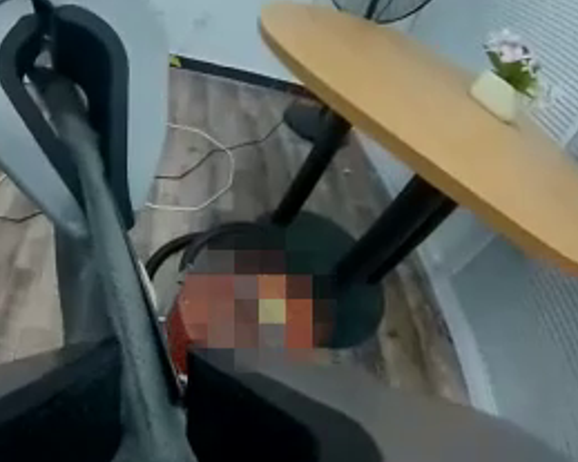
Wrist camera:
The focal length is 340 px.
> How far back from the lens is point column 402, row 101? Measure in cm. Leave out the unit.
54
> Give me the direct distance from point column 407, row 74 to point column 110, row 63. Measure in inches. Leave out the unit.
28
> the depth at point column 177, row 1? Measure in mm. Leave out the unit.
1519
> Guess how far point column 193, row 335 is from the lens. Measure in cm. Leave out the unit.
47
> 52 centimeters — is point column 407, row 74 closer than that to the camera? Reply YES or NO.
NO
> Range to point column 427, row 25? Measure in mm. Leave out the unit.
1589
